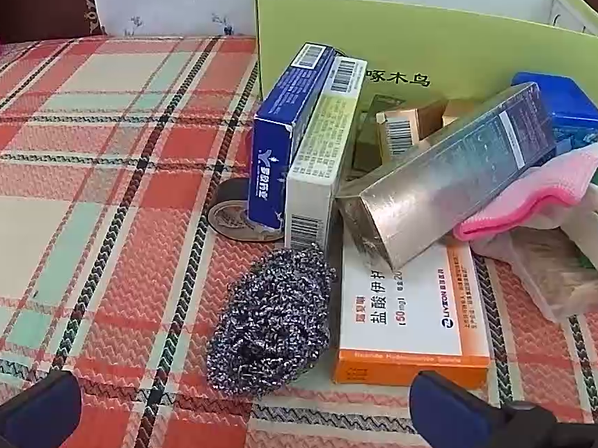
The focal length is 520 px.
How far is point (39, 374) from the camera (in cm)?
21.8
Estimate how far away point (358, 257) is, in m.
0.24
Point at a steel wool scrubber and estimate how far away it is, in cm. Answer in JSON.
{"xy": [273, 321], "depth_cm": 20.0}
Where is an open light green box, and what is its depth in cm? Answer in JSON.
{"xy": [439, 57], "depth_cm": 31.3}
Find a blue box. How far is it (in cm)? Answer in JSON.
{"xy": [285, 134], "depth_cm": 20.7}
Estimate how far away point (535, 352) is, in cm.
21.5
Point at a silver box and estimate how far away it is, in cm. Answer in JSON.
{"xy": [447, 173], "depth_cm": 22.1}
